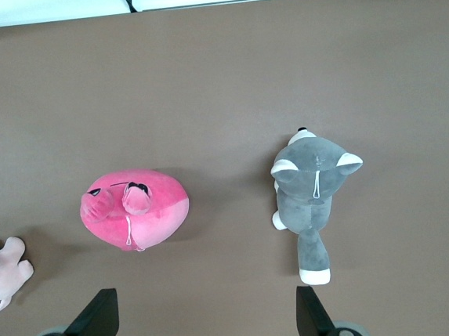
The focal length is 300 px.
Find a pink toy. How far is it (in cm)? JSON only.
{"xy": [134, 208], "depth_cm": 43.8}
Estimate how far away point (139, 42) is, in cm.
60.6
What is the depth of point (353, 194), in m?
0.618
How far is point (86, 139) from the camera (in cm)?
62.3
